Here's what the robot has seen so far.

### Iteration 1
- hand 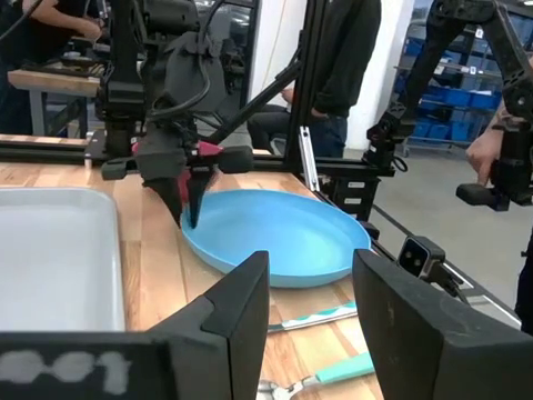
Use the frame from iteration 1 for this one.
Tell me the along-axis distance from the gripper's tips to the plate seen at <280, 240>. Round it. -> Approximately 37 cm.
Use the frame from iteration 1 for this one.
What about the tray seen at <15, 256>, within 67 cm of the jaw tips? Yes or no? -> Yes.

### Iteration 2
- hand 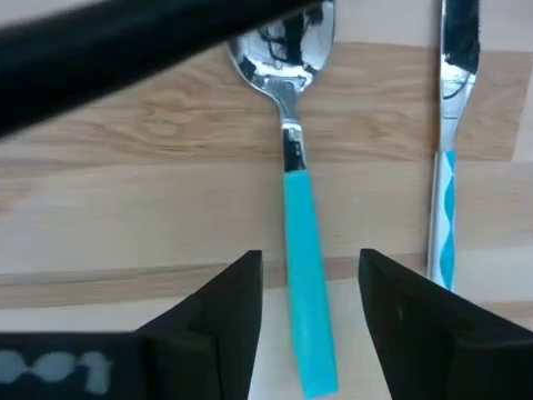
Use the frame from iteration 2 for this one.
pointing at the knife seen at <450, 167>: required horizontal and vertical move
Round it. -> Right by 6 cm; up by 2 cm.
